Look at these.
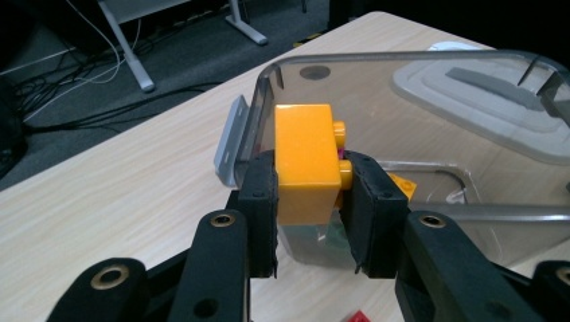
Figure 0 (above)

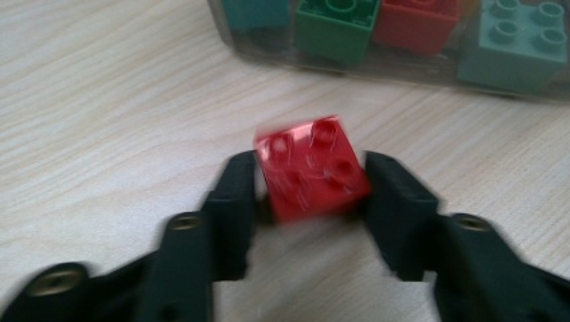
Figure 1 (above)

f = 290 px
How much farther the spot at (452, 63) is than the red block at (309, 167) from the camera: 1.7 inches.
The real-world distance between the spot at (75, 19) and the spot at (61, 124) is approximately 2.9 inches.
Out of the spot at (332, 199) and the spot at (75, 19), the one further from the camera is the spot at (75, 19).
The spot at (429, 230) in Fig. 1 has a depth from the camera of 2.8 inches.
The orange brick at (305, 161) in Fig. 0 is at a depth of 3.8 inches.
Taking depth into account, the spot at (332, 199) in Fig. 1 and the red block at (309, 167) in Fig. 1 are 0.5 inches apart.
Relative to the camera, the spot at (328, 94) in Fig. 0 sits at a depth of 11.1 inches.
